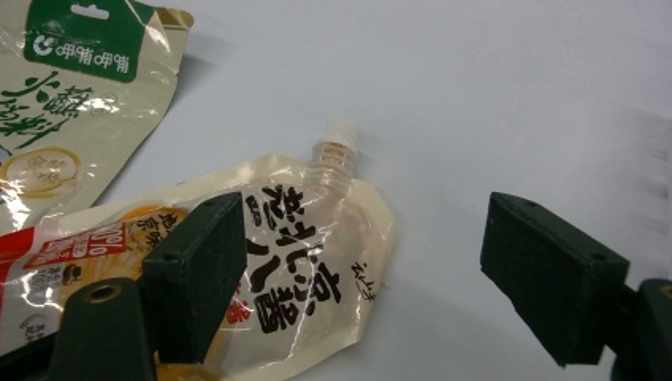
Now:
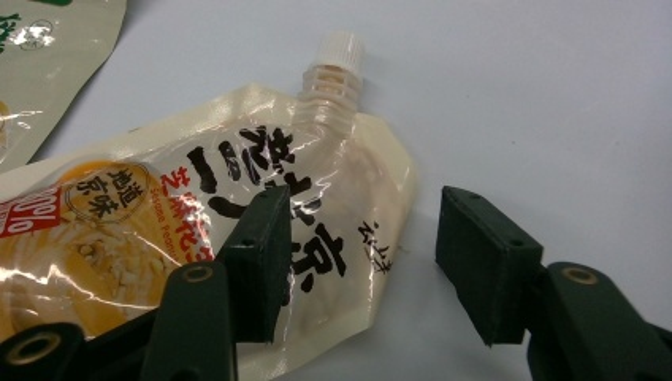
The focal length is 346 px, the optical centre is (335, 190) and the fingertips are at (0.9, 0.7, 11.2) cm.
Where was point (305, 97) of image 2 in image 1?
[313, 165]
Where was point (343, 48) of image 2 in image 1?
[344, 130]
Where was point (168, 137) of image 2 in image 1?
[205, 190]
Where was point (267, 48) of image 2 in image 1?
[285, 124]
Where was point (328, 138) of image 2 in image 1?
[330, 197]
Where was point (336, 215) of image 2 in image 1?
[334, 256]
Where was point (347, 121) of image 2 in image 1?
[345, 184]
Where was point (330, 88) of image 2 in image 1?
[333, 159]
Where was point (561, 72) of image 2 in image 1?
[511, 153]
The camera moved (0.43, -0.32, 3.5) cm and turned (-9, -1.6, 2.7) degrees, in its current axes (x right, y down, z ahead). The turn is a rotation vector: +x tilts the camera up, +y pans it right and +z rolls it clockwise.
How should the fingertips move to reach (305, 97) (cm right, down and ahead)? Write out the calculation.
Match in image 1: (313, 165)
Lens distortion: small
Without the rotation = (313, 165) rotated by (9, 1.6, -2.7) degrees = (320, 110)
Parallax in x = 320 - 305 = 15 px
Pixels from centre = 320 - 335 = -15 px
Depth = (focal length × move right - pixels from centre × move ahead) / parallax = (346 × 0.43 - (-15) × 3.5) / 15 = (148.78 - (-52.5)) / 15 = 201.28 / 15 = 13.4 cm
Right of the camera = (x - centre x) × depth / focal length = (305 - 335) × 13.4 / 346 = -1.2 cm
Down from the camera = (y - centre y) × depth / focal length = (97 - 190) × 13.4 / 346 = -3.6 cm
Offset = (right, down, depth) - fingertips = (-1.2, -3.6, 13.4) - (0.9, 0.7, 11.2) = (-2.1, -4.3, 2.2) cm
Between the fingers? no
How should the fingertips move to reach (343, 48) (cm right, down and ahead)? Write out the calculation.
Match in image 1: (344, 130)
Lens distortion: small
Without the rotation = (344, 130) rotated by (9, 1.6, -2.7) degrees = (350, 71)
Parallax in y = 71 - 48 = 23 px
Pixels from centre = 71 - 190 = -119 px
Depth = (focal length × move down - pixels from centre × move ahead) / parallax = (346 × (-0.32) - (-119) × 3.5) / 23 = (-110.72 - (-416.5)) / 23 = 305.78 / 23 = 13.3 cm
Right of the camera = (x - centre x) × depth / focal length = (343 - 335) × 13.3 / 346 = 0.3 cm
Down from the camera = (y - centre y) × depth / focal length = (48 - 190) × 13.3 / 346 = -5.5 cm
Offset = (right, down, depth) - fingertips = (0.3, -5.5, 13.3) - (0.9, 0.7, 11.2) = (-0.6, -6.2, 2.1) cm
Between the fingers? no
